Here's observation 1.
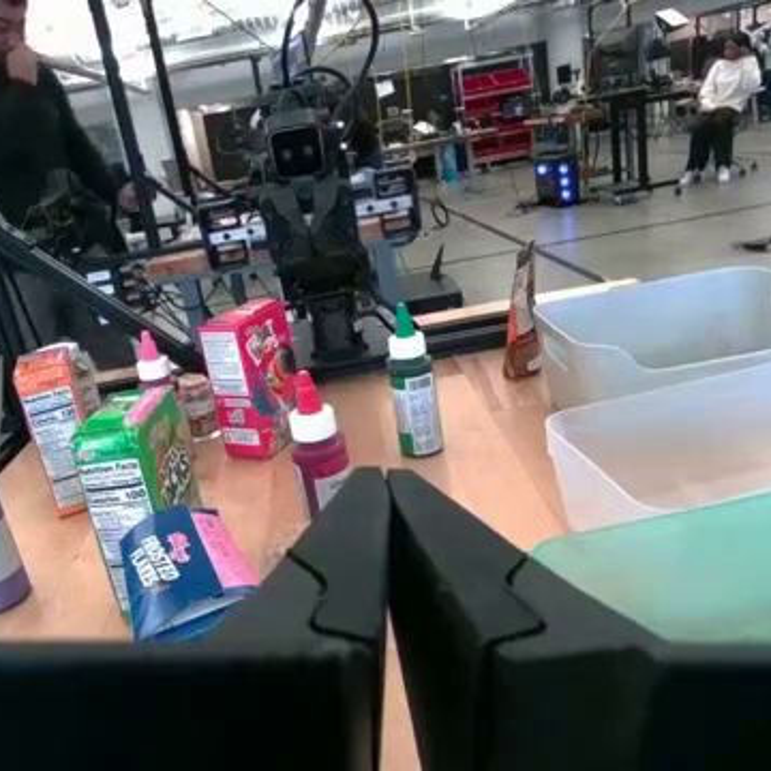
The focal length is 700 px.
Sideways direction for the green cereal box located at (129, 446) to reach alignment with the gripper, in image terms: right.
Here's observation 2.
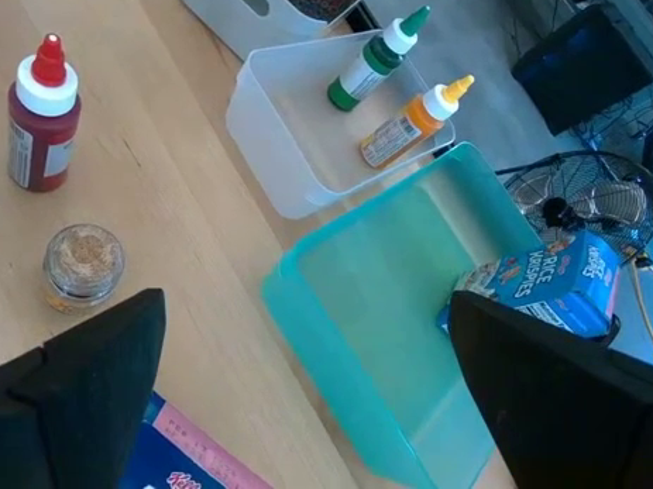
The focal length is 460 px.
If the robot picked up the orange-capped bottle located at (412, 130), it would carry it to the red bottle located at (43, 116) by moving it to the left in the frame.
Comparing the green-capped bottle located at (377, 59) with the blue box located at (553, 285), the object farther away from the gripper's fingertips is the green-capped bottle.
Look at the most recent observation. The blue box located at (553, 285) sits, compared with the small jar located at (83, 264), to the right in the photo.
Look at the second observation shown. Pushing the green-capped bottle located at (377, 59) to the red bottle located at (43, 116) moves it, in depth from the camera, closer
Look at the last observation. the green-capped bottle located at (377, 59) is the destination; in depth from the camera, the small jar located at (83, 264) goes farther
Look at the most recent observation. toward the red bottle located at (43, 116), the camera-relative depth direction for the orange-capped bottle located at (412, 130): closer
